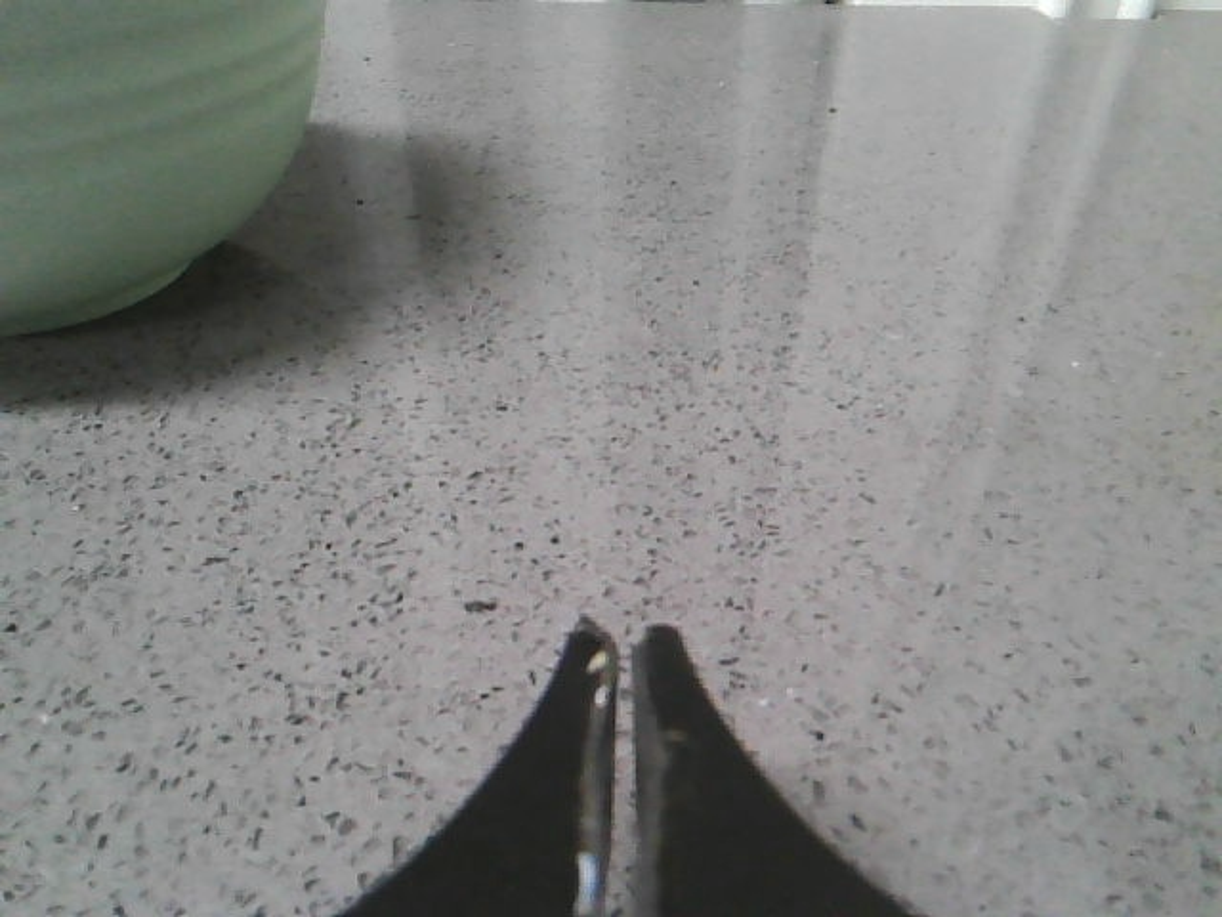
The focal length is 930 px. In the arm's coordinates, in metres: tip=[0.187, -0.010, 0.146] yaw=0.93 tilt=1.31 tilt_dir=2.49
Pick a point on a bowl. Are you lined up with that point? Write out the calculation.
Bowl: at (155, 115)
Going straight down, the gripper lands at: (624, 858)
Error right in the picture ~ -0.096 m
Error up in the picture ~ 0.129 m
Picture right, in the arm's axes = (cos(yaw), sin(yaw)) = (cos(0.93), sin(0.93)) = (0.598, 0.802)
Picture up, in the arm's axes = (-sin(yaw), cos(yaw)) = (-0.802, 0.598)
Move = error right * picture right + error up * picture up = -0.096 * (0.598, 0.802) + 0.129 * (-0.802, 0.598) = (-0.161, 0.000) m
Goal = tip + move = (0.187, -0.010) + (-0.161, 0.000) = (0.026, -0.010) m
Distance to move = sqrt((-0.161)**2 + 0.000**2) = 0.161 m
Lined up (within 0.02 m)? 0.161 >= 0.02, so no
